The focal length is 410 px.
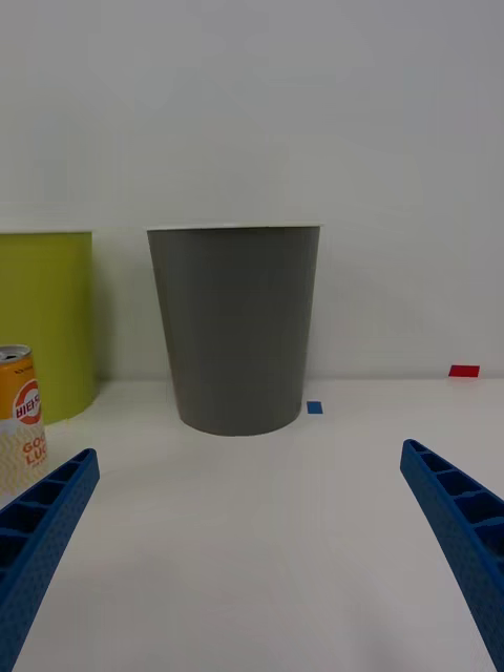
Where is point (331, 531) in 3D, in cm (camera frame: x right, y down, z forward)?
(6.2, 15.0, 31.5)

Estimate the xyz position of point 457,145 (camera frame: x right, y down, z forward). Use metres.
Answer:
(0.271, -0.251, 0.534)

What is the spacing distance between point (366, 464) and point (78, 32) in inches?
24.13

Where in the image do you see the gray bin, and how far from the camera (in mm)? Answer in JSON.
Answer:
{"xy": [233, 324], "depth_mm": 419}

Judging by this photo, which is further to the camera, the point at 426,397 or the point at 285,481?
the point at 426,397

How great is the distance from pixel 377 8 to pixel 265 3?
135 millimetres

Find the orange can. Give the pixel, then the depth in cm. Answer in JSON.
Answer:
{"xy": [19, 420], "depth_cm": 31.9}

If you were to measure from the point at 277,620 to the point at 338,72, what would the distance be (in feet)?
1.895

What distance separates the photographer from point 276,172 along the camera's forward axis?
0.553 meters

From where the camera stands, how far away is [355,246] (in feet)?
1.898

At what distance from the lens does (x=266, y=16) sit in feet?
1.629

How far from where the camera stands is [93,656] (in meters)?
0.225

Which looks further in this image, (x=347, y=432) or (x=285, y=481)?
(x=347, y=432)

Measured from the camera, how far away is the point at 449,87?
514mm

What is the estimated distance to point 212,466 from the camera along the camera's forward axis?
0.406 meters

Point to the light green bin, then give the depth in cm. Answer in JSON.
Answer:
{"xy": [45, 315], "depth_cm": 46.4}

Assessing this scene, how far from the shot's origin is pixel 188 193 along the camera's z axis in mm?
564

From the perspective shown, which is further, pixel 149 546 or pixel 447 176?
pixel 447 176

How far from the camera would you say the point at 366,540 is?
1.003 feet

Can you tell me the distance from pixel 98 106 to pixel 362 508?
56.6cm
